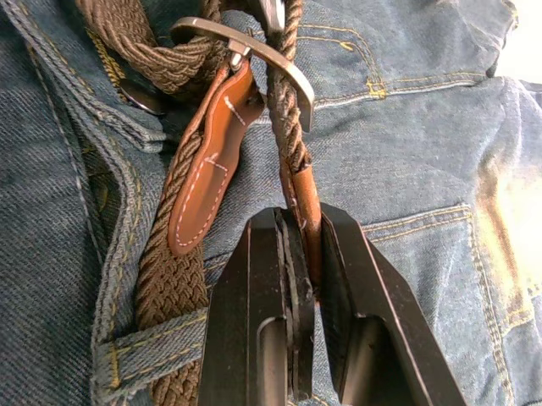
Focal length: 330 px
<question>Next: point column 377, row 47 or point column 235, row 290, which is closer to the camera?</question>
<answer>That's point column 235, row 290.</answer>
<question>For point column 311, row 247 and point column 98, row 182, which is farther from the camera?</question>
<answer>Farther: point column 98, row 182</answer>
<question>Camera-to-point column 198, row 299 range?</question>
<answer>The depth is 10.9 cm.</answer>
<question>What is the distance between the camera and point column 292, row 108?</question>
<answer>Close to 8.4 cm.</answer>
